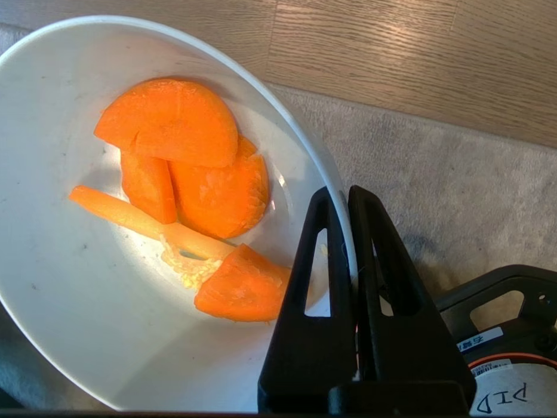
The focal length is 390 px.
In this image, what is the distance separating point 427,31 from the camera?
0.656m

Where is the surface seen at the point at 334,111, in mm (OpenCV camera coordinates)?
(109, -185, 724)

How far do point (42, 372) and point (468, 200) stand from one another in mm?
1156

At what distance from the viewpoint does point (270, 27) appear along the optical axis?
2.349 feet

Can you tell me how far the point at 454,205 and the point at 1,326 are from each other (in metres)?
1.179

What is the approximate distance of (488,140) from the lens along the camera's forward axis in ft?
2.224

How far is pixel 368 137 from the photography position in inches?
28.42

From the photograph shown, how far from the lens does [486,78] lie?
2.146ft

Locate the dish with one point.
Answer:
[38,244]

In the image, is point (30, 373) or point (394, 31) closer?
point (394, 31)

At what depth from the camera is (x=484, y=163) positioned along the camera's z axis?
2.263 feet

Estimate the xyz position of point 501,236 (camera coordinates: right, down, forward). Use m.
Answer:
(0.444, 0.055, 0.722)

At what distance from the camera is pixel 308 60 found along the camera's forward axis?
28.12 inches

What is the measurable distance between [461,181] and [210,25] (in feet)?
1.847

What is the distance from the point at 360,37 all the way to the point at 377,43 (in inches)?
1.28

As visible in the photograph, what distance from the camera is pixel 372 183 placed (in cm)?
71.3

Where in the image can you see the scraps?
(187, 168)
